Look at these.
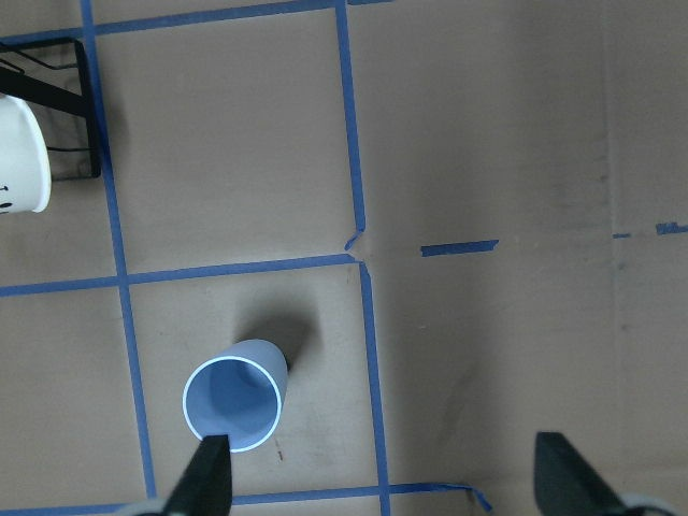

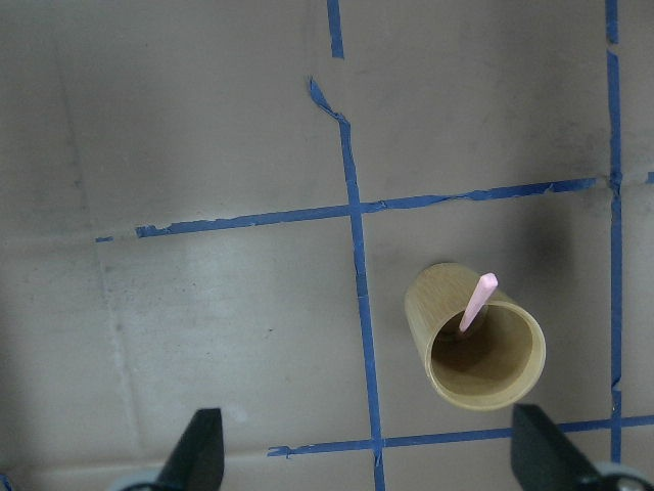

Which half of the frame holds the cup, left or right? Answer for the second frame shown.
right
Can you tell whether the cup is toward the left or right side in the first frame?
left
